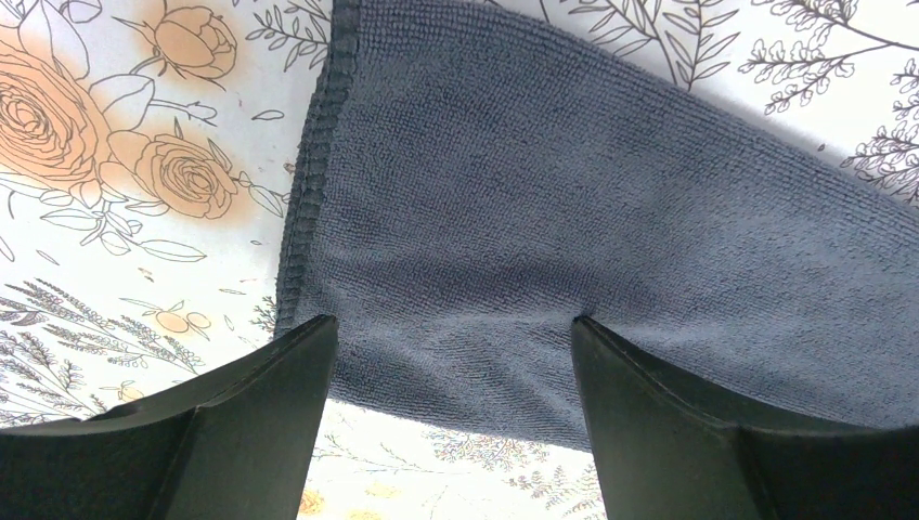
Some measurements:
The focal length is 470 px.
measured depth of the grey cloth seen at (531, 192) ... 12.6cm.
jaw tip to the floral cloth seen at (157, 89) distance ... 10.3cm.
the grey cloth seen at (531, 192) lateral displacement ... Right 2.1cm.
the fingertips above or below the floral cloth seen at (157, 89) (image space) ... Below.
